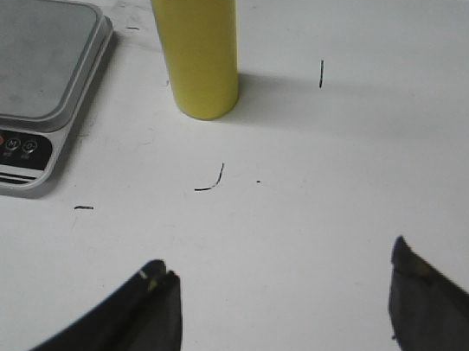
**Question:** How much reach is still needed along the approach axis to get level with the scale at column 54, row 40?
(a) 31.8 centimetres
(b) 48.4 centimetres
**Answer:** a

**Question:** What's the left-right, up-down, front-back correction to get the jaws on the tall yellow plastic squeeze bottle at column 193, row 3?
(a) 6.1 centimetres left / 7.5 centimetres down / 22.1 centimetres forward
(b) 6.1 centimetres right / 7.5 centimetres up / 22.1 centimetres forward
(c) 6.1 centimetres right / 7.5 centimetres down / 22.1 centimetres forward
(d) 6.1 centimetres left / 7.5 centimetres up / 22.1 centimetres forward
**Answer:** d

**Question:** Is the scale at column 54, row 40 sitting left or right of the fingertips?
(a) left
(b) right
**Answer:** a

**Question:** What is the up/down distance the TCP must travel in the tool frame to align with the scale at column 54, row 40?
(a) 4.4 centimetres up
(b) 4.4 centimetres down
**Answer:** a

